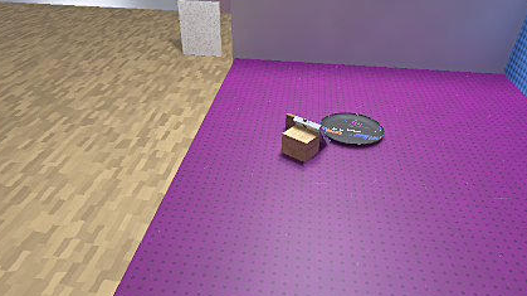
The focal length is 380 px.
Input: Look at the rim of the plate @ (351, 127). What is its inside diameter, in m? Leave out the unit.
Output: 0.170
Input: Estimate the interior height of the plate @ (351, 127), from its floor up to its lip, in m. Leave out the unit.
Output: 0.010
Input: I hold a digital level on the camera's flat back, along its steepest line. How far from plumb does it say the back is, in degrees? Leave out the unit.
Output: 32
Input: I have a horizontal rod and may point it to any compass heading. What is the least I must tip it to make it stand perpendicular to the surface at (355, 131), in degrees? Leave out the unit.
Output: 90
